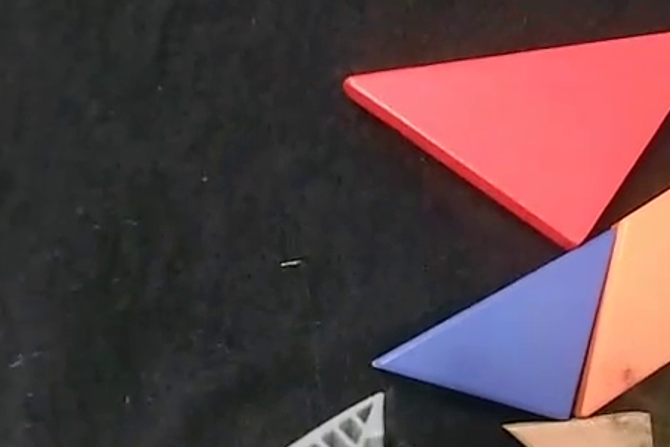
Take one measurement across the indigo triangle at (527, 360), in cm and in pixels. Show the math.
Actual size ≈ 3.3 cm
Edges: (492, 295), (560, 418)
Size in pixels = √((560 - 492)² + (418 - 295)²) = 141 px
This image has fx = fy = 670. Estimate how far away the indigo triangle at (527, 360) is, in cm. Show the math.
Distance from the camera = focal length × actual size / size in pixels = 670 × 3.3 / 141 = 15.7 cm
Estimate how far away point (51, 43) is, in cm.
16.0
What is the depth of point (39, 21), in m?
0.160
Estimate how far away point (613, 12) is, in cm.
17.2
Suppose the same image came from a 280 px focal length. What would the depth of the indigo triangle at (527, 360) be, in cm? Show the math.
Distance from the camera = focal length × actual size / size in pixels = 280 × 3.3 / 141 = 6.6 cm
